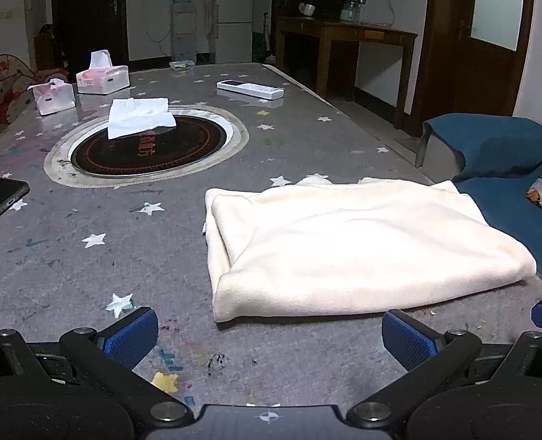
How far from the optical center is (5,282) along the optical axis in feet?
0.777

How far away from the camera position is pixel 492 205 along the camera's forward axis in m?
0.982

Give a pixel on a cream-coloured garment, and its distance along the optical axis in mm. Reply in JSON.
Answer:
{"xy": [358, 244], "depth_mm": 261}

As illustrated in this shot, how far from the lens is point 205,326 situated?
0.736 ft

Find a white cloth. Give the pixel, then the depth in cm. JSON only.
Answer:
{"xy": [139, 116], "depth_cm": 56.7}

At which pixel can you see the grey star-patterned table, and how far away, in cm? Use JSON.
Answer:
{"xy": [57, 253], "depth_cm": 27.4}

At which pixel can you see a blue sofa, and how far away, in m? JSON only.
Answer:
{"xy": [511, 218], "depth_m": 0.933}

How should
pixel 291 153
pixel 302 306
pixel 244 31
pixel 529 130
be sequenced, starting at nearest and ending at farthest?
pixel 302 306 < pixel 291 153 < pixel 529 130 < pixel 244 31

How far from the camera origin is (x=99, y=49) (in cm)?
391.3

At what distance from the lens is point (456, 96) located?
2.170 m

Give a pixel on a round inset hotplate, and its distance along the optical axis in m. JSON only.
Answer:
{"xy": [146, 147], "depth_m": 0.477}

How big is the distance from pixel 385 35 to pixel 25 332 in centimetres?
249.7

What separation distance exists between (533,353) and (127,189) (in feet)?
1.261

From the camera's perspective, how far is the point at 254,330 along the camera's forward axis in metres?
0.224

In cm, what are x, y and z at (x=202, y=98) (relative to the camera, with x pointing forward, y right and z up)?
(67.4, -13.9, 24.9)

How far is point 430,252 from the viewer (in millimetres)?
255

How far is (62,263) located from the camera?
0.865 ft

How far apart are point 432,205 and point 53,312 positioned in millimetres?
353

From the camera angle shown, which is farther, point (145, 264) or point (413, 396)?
point (145, 264)

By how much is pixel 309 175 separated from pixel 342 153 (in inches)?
3.49

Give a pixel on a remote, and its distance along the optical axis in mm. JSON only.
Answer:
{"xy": [250, 88], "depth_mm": 690}

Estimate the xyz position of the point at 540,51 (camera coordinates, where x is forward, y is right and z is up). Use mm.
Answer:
(1241, 1390, 883)

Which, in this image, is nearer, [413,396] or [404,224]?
[413,396]
